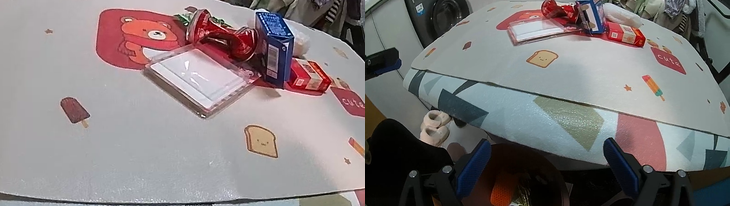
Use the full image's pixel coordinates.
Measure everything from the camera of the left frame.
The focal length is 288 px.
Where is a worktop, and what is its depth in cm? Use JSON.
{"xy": [127, 147], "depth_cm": 25.7}
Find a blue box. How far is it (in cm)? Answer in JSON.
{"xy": [275, 48], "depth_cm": 36.0}
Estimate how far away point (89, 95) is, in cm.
28.9
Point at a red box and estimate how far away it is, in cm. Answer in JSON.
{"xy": [309, 77], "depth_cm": 41.6}
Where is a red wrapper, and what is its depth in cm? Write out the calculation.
Position in the image: (220, 36)
Edges: (188, 23), (256, 48)
Apparent span = sqrt((256 - 188)**2 + (48 - 23)**2) = 72 px
Physical span ~ 10.2 cm
Distance = focal length * physical span / apparent span = 288 * 10.2 / 72 = 40.8 cm
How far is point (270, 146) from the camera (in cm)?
31.0
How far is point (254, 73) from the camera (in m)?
0.40
